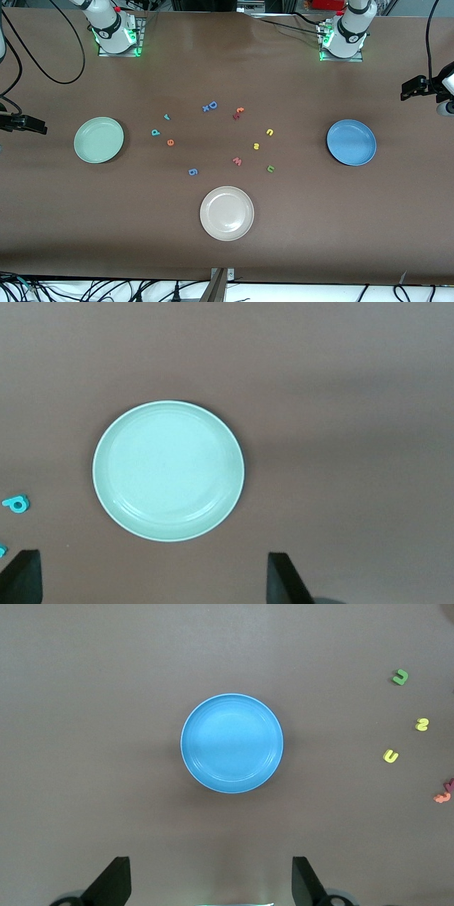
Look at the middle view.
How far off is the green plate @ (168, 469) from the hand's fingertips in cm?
The Euclidean distance from the gripper fingertips to the green plate @ (168, 469) is 36cm.

